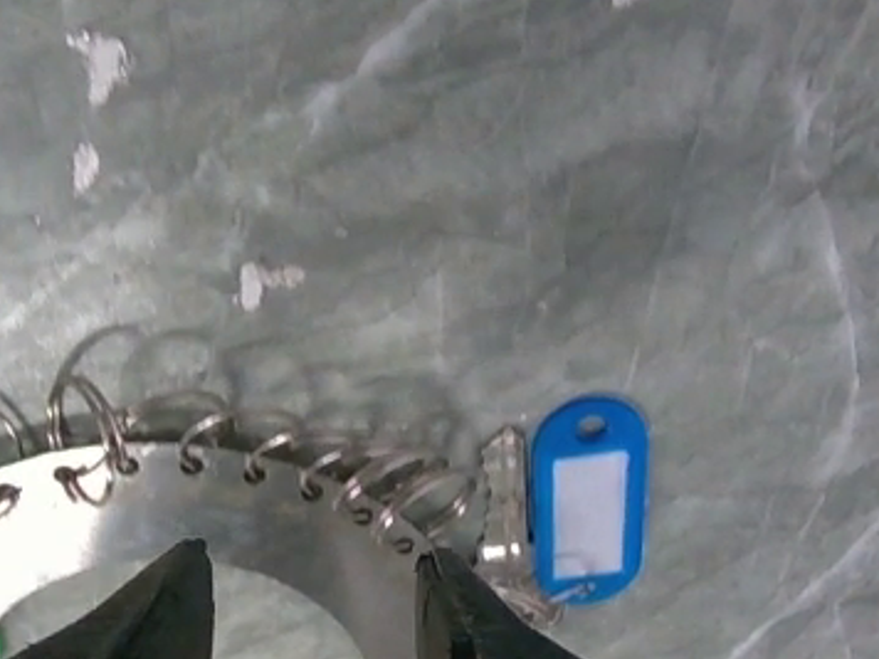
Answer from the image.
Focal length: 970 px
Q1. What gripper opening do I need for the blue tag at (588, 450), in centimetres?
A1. About 2.3 cm

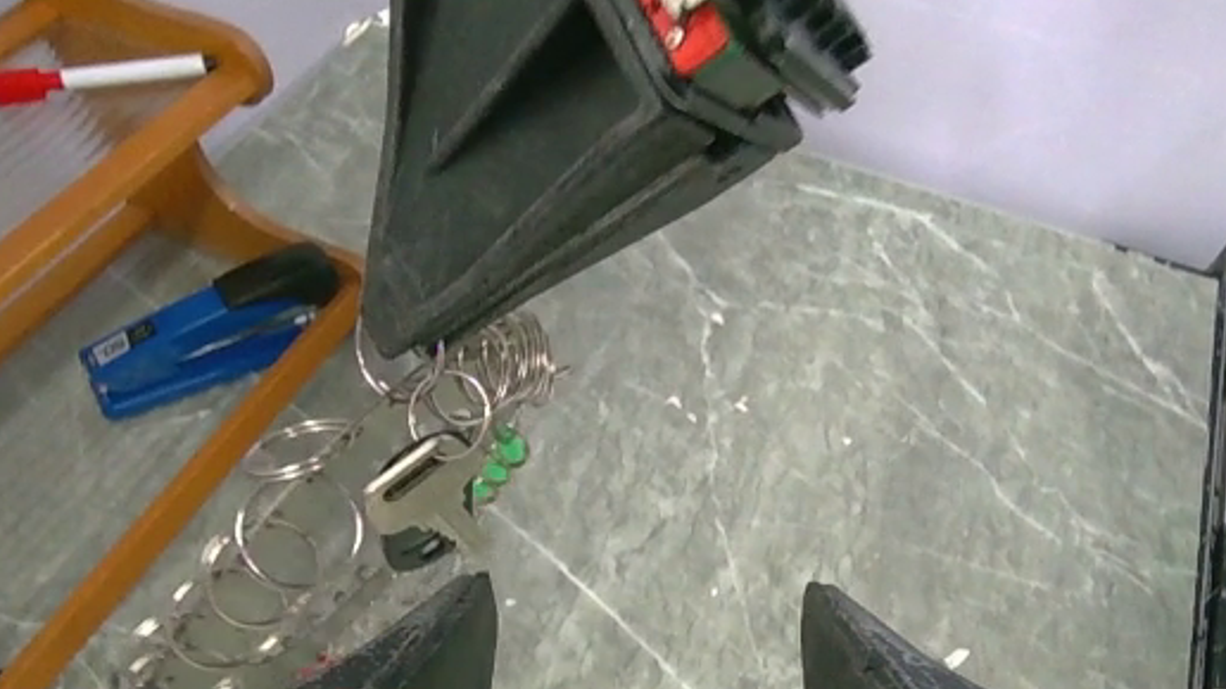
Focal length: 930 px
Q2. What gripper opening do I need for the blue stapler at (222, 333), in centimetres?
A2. About 5.3 cm

